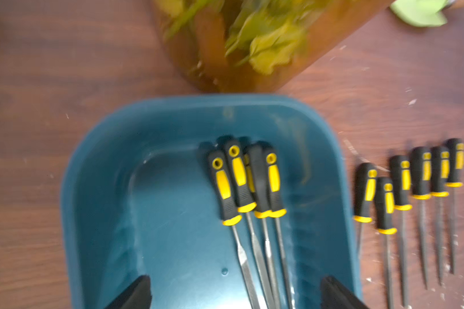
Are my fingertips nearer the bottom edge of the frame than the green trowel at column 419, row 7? yep
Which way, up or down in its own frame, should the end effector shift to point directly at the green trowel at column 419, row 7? up
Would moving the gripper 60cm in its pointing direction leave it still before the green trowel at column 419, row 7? nope
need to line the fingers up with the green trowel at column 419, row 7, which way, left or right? right
